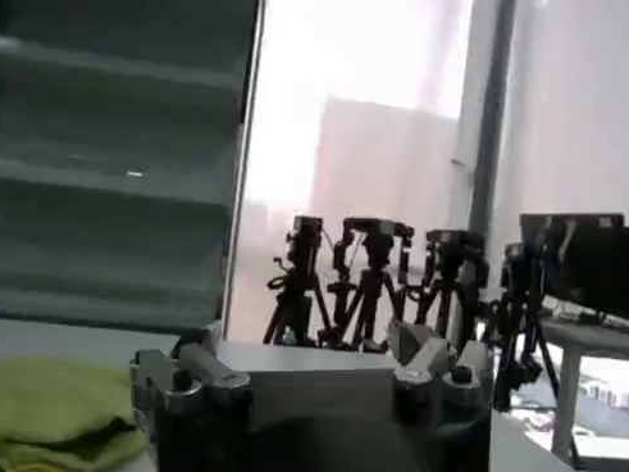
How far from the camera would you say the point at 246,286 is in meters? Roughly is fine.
1.7 metres
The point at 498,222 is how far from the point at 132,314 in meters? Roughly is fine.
1.6 metres
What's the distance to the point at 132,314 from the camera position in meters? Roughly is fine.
1.2 metres
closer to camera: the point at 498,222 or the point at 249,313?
the point at 249,313
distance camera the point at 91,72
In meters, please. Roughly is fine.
1.2 metres
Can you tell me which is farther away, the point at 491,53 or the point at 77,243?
the point at 491,53
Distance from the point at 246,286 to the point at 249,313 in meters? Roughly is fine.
0.1 metres
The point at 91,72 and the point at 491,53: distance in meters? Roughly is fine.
1.7 metres
